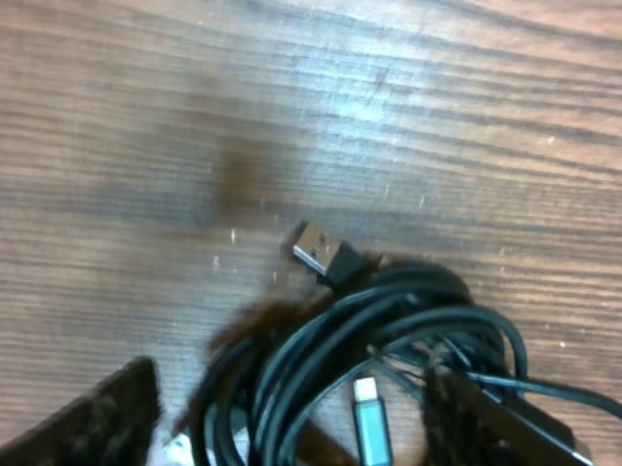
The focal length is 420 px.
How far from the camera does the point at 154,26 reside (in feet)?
0.41

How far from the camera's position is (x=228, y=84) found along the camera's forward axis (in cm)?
13.1

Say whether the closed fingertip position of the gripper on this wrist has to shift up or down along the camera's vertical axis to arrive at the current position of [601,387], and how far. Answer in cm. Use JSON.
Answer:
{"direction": "down", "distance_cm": 2.6}

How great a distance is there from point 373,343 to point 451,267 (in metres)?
0.04

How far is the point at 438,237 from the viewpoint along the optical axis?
14.8cm

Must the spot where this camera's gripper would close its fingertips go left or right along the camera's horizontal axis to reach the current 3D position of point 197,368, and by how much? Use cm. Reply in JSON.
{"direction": "left", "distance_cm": 3.6}

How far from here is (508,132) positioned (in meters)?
0.14

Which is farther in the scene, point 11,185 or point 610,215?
point 610,215

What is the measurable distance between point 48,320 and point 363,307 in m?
0.10

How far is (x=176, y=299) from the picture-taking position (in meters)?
0.14

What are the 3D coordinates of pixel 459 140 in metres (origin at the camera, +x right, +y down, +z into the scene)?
(0.050, -0.031, 0.143)

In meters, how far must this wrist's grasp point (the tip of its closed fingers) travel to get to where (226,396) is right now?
0.05

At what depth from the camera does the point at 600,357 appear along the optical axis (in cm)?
16.4

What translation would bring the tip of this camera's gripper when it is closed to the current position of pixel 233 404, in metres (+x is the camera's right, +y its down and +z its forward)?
(-0.021, 0.023, 0.042)

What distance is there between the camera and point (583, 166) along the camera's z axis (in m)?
0.15

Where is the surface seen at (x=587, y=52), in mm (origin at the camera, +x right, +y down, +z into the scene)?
(92, -60, 142)

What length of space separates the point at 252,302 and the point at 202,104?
0.220 feet

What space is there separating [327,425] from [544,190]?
0.12 m

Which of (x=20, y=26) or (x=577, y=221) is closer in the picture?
(x=20, y=26)

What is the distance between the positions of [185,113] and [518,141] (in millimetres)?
111

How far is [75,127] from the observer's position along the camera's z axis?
12.8 cm

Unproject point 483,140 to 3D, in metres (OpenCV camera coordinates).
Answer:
(0.058, -0.031, 0.144)

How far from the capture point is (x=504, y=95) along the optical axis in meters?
0.14

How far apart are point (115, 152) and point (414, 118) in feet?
0.32
